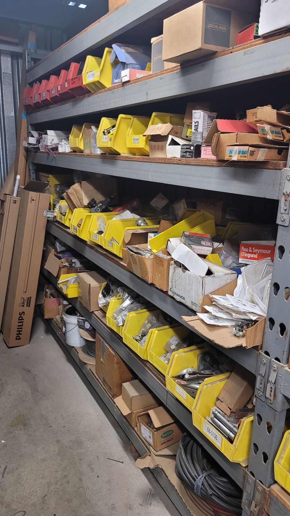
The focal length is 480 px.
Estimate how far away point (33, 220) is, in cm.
411.6
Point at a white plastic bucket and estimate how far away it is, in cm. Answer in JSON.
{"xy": [72, 329], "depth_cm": 372.4}
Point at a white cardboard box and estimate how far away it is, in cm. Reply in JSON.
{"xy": [196, 284], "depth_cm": 192.5}
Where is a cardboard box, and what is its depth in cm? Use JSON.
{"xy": [226, 334], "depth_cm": 173.9}
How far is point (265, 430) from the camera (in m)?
1.717
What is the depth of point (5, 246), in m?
4.327
